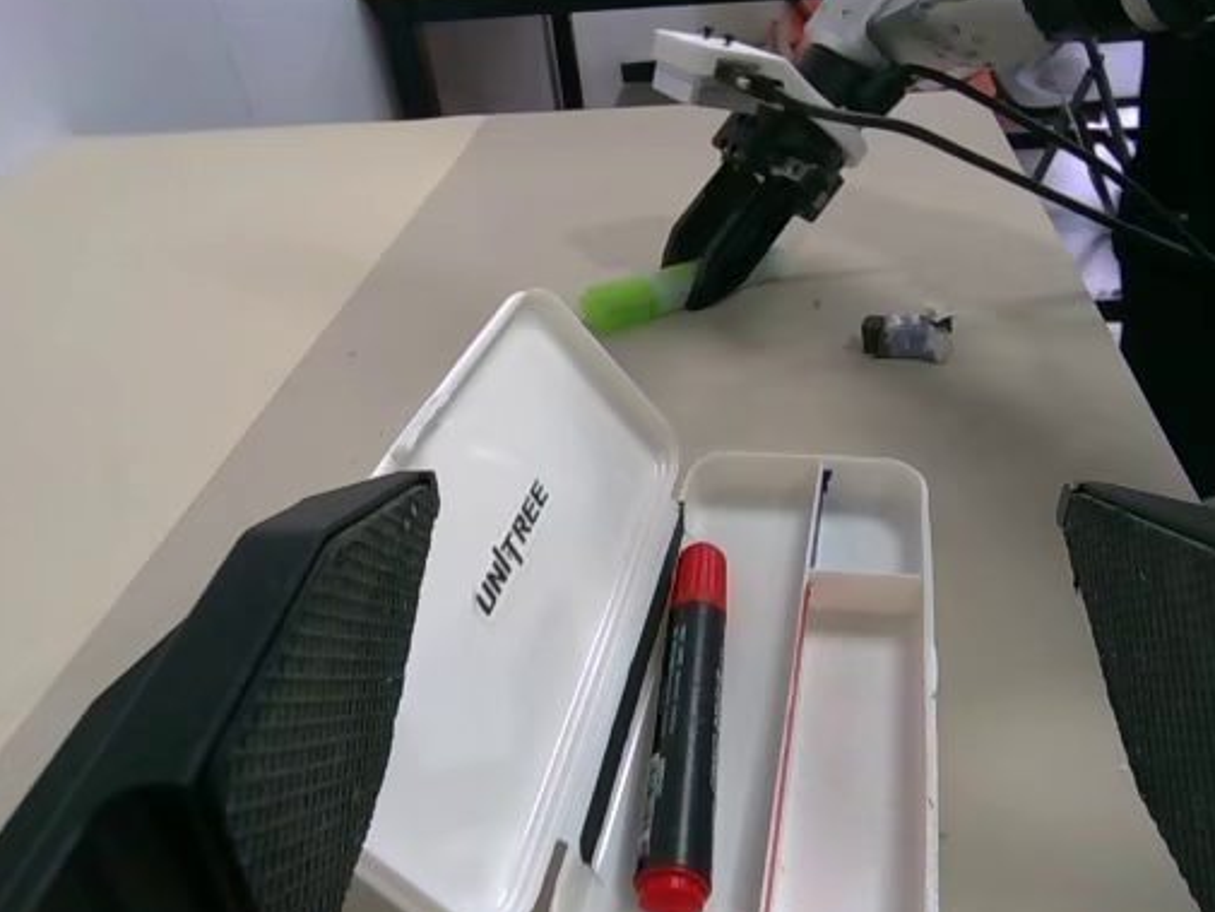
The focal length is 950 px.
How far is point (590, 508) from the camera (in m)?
0.29
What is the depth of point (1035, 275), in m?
0.47
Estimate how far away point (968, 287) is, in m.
0.46
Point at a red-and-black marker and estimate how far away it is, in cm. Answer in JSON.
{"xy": [674, 867], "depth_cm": 22.0}
